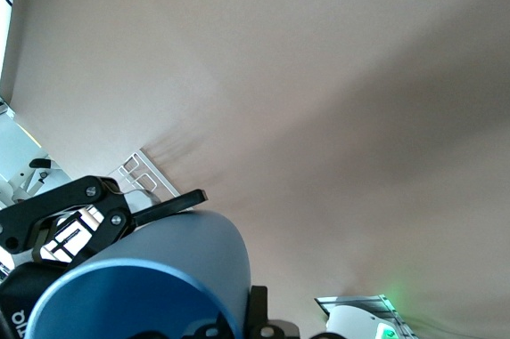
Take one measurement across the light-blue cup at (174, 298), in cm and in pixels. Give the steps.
Real span ≈ 7.3 cm
Endpoints: (43, 294), (247, 301)
Span in the image = √((247 − 43)² + (301 − 294)²) = 204 px
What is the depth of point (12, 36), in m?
0.796
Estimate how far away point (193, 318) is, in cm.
19.4
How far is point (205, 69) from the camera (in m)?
0.579
